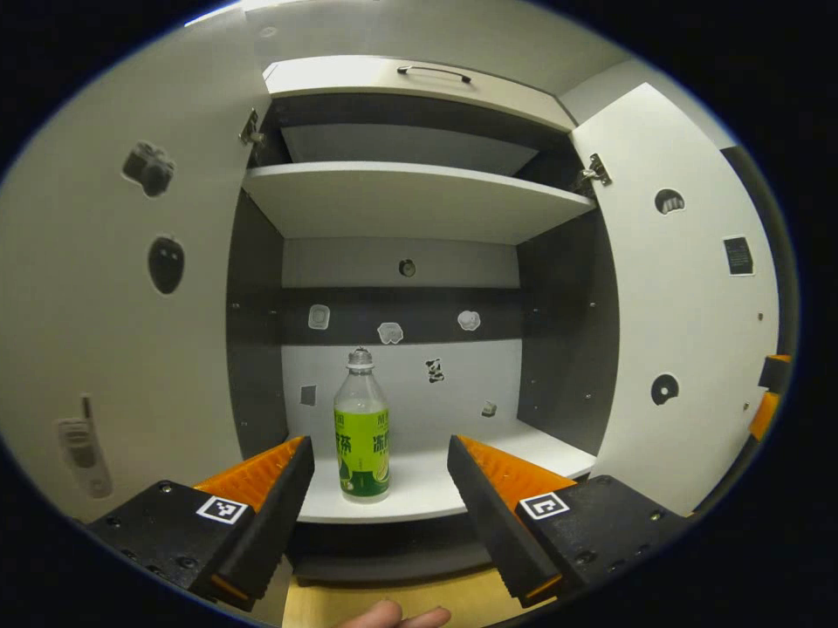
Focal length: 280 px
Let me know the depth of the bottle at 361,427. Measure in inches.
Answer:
Close to 11 inches.
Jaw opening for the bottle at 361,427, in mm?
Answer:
About 57 millimetres across.
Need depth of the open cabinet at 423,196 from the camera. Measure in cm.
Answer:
33 centimetres or so.
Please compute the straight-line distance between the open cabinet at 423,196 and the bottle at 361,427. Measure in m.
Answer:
Best guess: 0.33 metres.
